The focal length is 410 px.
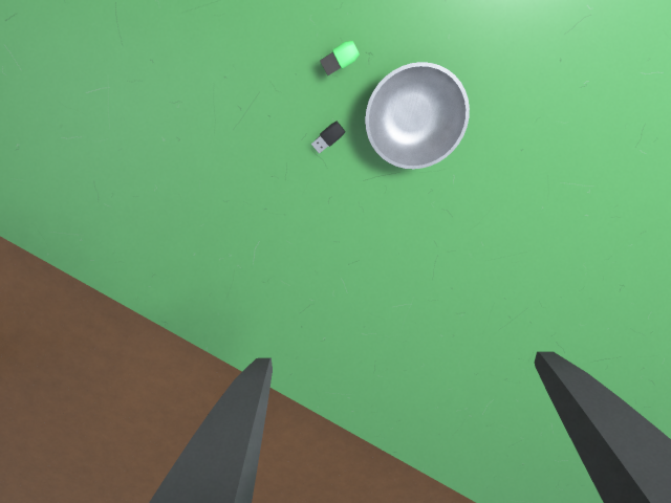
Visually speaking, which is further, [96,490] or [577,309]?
[96,490]

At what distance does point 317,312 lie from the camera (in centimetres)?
49.3

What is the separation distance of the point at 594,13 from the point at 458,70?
0.115 meters

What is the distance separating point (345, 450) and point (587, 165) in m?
1.925

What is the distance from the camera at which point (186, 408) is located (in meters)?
1.883

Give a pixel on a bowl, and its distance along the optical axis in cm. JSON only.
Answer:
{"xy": [417, 115], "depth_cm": 38.0}

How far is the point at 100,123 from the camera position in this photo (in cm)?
39.1

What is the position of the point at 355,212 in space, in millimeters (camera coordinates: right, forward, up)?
(21, 431, 41)

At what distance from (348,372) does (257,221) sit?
0.236 meters

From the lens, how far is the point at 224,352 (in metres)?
0.524

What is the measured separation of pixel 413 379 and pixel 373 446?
1.645 m

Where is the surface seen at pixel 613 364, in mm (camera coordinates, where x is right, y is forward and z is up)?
(353, 524, -143)

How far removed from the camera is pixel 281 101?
379 millimetres

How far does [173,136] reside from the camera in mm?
396

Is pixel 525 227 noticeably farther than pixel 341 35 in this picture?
Yes

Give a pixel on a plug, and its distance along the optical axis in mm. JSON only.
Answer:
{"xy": [328, 136], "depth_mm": 385}

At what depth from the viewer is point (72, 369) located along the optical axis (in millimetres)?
1779

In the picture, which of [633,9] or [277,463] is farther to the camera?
[277,463]

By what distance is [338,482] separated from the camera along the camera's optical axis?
2128 millimetres
